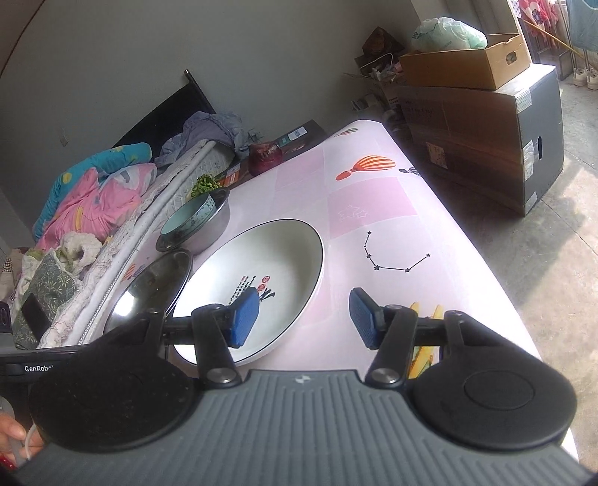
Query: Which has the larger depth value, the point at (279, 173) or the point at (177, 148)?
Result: the point at (177, 148)
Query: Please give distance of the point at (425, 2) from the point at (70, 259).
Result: 1.83 m
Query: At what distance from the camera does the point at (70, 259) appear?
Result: 0.69 m
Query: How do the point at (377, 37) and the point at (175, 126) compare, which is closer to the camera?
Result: the point at (377, 37)
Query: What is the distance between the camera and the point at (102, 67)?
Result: 1.53 m
